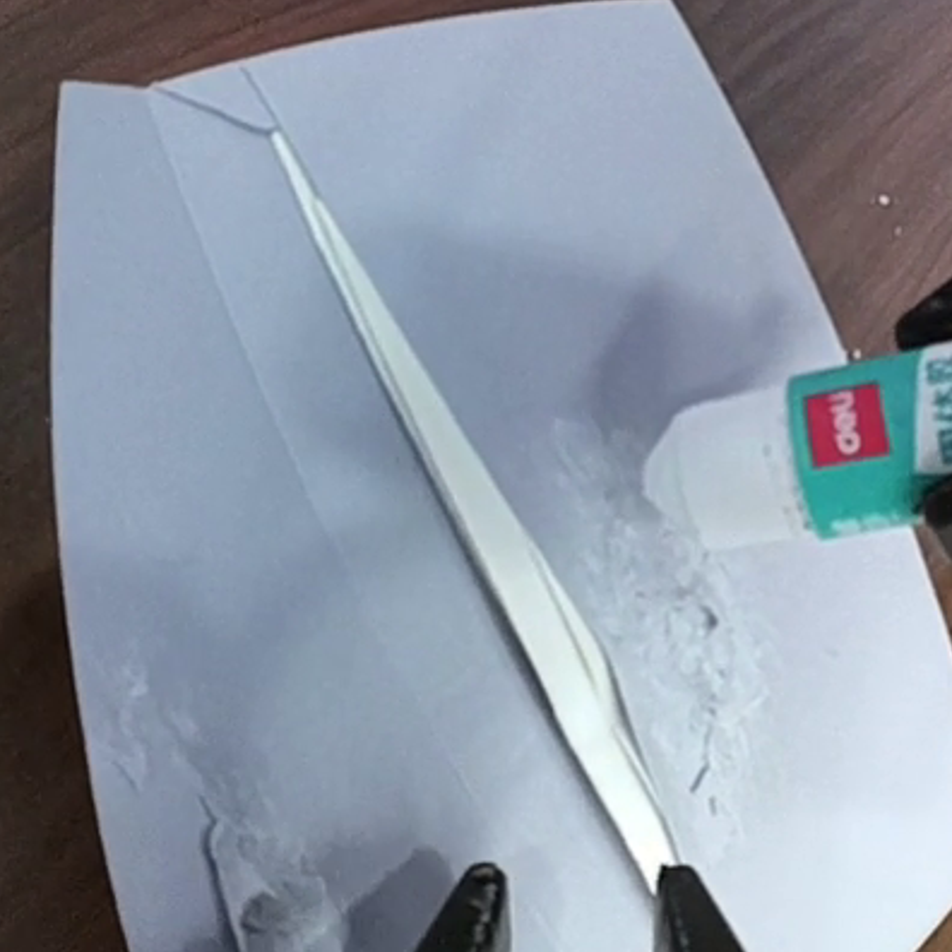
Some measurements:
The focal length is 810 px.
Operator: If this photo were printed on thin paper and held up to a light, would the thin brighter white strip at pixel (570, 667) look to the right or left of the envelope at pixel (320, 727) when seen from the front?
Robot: Right
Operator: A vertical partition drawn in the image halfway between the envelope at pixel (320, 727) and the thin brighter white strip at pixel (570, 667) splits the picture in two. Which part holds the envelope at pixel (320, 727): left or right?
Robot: Left
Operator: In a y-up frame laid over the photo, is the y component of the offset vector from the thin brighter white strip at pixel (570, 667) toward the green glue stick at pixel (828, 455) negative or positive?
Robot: Positive
